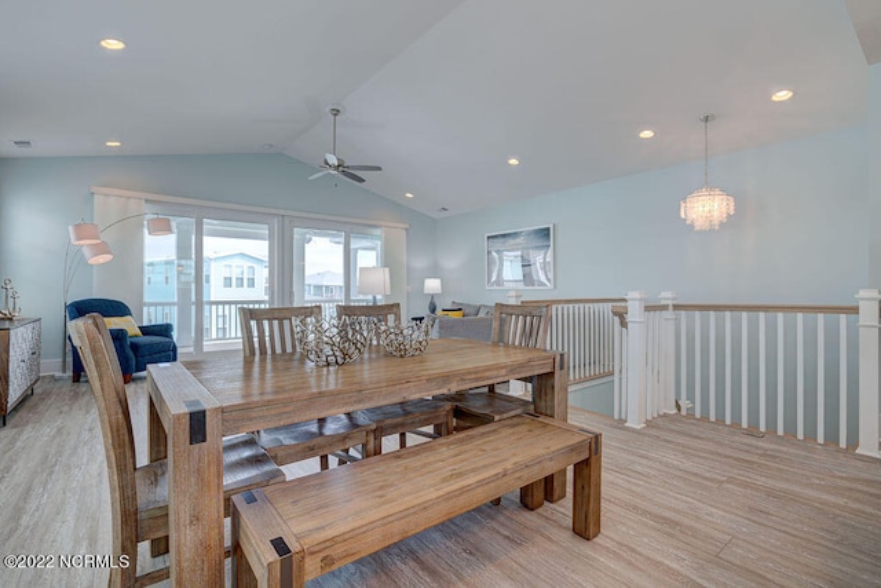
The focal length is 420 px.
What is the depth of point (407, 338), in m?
2.125
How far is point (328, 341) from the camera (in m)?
1.903
